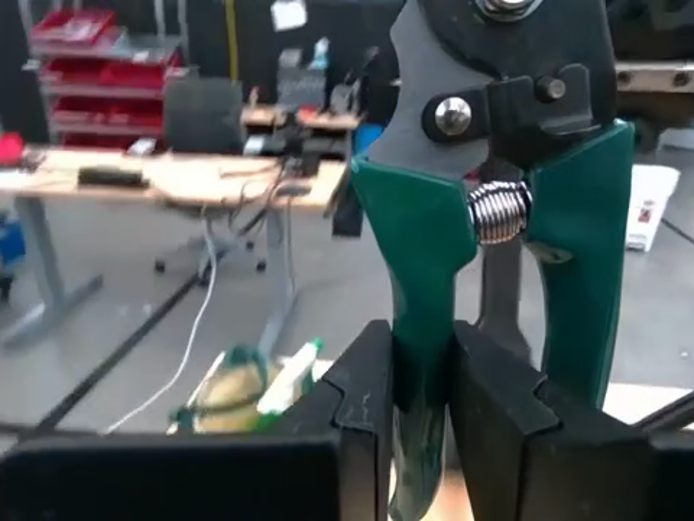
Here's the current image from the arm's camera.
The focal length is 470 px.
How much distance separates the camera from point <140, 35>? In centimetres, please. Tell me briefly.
The z-distance from the camera to point <140, 35> is 448.9 centimetres.
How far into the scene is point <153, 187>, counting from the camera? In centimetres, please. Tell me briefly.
The distance from the camera to point <153, 187> is 192.6 centimetres.
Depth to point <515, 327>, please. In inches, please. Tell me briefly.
From where the picture was taken, point <515, 327> is about 20.1 inches away.
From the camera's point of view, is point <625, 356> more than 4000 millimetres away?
No.
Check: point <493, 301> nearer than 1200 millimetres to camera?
Yes.
